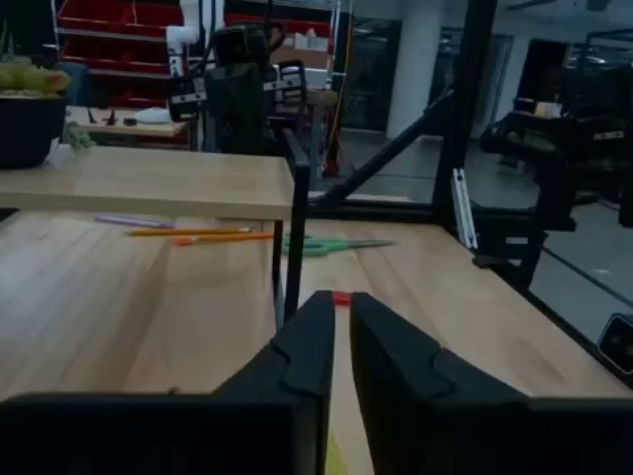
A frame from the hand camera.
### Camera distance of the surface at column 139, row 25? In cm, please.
353.1

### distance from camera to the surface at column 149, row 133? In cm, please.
204.3

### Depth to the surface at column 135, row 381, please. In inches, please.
13.2

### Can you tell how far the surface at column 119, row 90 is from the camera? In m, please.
3.543

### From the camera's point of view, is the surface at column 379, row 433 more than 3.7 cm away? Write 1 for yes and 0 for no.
1

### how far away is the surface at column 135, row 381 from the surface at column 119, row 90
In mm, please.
3794

